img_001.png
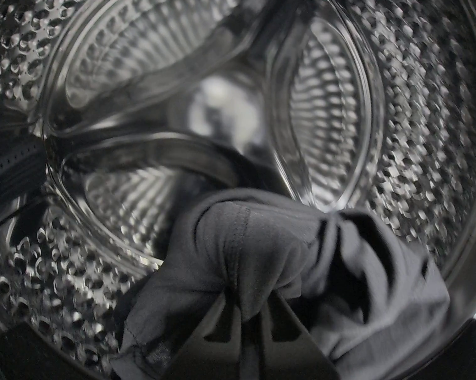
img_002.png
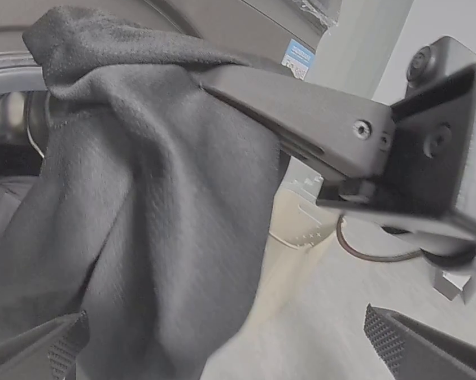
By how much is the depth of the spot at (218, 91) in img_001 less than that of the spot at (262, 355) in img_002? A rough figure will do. 0.63m
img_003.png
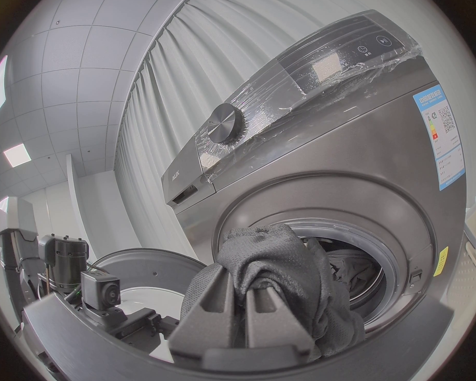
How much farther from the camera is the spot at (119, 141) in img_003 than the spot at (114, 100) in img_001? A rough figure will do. 2.19m
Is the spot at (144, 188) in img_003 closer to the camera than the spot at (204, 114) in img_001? no
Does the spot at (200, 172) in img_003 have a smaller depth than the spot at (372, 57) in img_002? yes
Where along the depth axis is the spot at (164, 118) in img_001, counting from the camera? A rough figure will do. about 0.16m
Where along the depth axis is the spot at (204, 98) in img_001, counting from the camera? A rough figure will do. about 0.15m
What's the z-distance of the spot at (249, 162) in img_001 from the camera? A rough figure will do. about 0.18m
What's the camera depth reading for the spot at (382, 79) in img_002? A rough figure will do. about 2.18m
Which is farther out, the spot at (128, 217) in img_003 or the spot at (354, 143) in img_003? the spot at (128, 217) in img_003
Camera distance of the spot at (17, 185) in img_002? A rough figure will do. about 0.37m
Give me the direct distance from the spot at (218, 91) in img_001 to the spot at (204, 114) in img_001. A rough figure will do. about 0.03m
